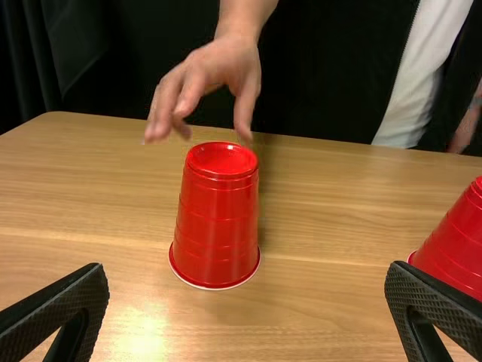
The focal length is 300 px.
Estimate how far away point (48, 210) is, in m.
0.34
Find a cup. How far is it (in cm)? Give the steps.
Position in the image: (215, 250)
Edge pixels: (214, 142), (214, 289)
Size in pixels = 289 - 142 = 147 px
Real size: about 13.3 cm
Depth = focal length * real size / size in pixels = 300 * 13.3 / 147 = 27.1 cm
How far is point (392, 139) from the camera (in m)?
0.67
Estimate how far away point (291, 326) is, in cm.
24.5
